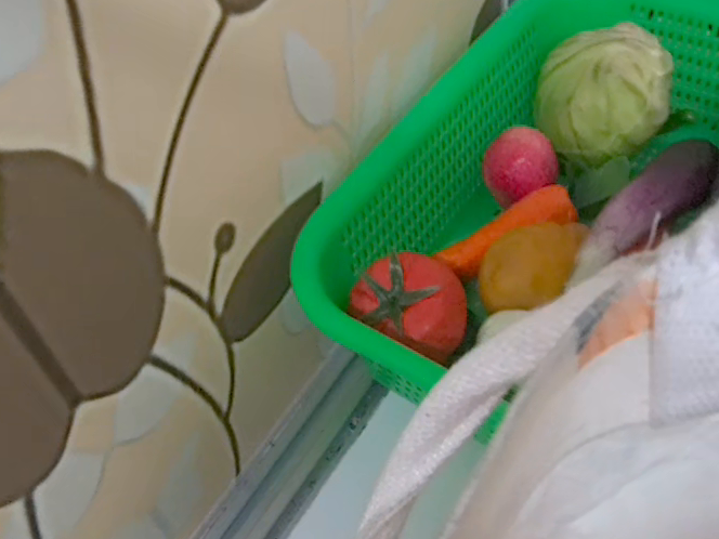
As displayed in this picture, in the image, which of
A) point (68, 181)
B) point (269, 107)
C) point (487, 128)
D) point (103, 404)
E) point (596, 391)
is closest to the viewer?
point (596, 391)

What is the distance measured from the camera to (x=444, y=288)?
1.453 ft

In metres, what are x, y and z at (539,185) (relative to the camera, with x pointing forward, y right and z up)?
(0.532, 0.127, 0.051)

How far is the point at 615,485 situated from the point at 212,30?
0.275 metres

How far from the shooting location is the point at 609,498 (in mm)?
155

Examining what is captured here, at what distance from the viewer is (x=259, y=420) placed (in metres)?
0.497

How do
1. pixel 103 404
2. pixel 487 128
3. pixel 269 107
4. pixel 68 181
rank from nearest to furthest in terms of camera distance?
pixel 68 181 → pixel 103 404 → pixel 269 107 → pixel 487 128

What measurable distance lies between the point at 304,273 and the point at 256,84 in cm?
10.1

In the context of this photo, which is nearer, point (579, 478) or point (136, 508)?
point (579, 478)

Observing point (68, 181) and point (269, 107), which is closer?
point (68, 181)

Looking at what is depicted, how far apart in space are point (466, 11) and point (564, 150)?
4.87 inches

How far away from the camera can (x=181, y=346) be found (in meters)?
0.398

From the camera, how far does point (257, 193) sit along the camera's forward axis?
1.366ft

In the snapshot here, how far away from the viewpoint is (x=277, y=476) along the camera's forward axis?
48.1cm

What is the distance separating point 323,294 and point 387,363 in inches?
2.26

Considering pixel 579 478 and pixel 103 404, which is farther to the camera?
pixel 103 404

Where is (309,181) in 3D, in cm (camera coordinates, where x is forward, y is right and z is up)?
(46.0, -3.2, 4.8)

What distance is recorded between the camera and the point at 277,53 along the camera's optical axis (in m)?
0.397

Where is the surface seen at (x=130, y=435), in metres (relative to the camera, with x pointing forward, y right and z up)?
(0.383, -0.126, -0.086)

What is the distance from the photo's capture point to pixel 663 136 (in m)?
0.554

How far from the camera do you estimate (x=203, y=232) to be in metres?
0.385

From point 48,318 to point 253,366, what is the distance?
175 millimetres

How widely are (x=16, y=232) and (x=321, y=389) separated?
11.09 inches
